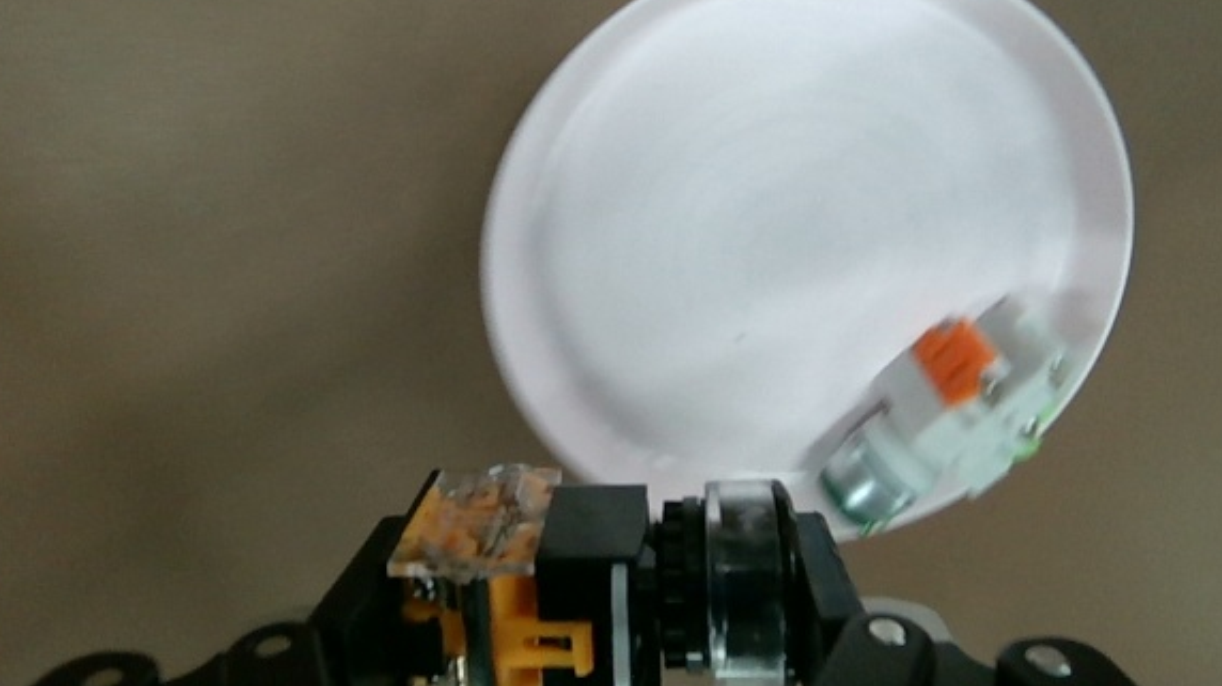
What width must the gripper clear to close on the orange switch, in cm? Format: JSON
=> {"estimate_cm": 2.0}
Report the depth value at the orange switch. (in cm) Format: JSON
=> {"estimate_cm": 24.4}
